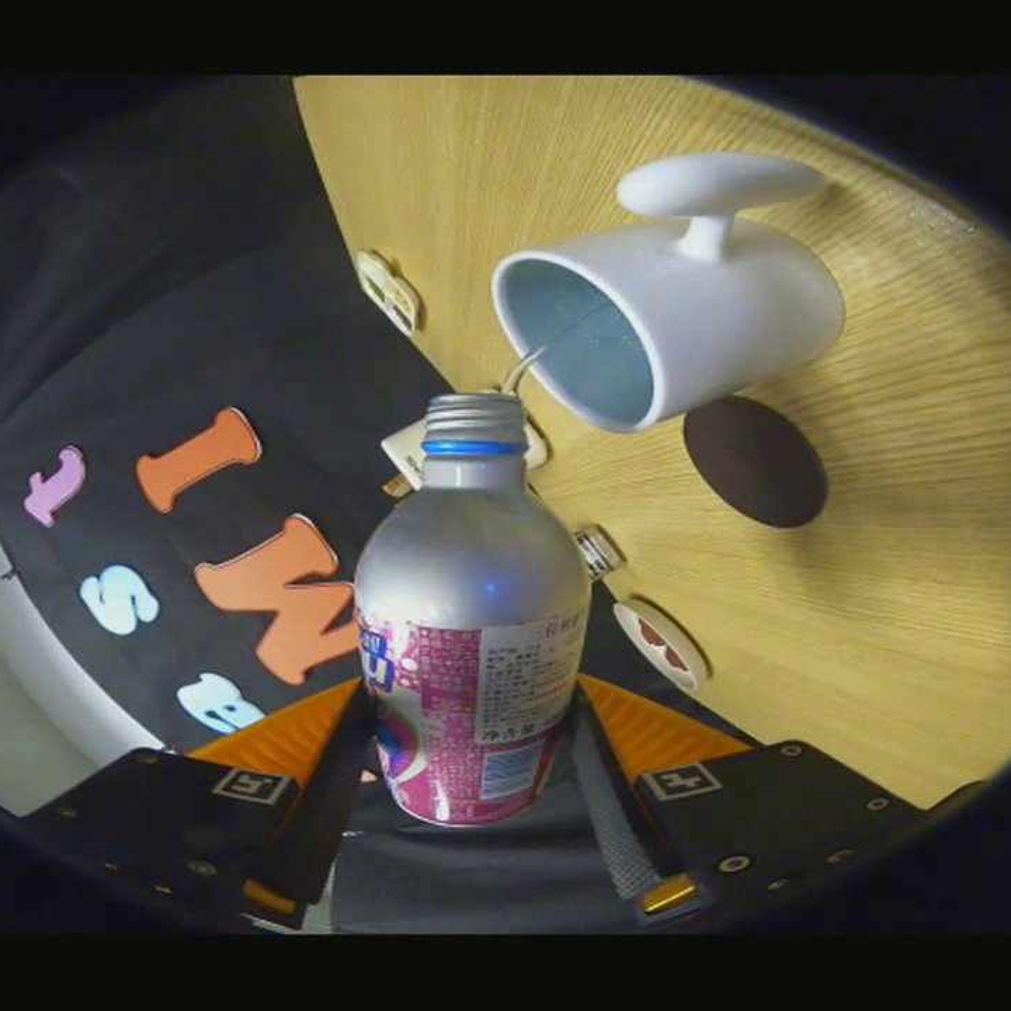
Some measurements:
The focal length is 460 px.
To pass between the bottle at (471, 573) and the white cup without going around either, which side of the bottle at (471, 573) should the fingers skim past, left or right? right
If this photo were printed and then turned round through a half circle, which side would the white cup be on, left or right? left
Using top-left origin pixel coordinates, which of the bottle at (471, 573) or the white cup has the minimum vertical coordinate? the white cup
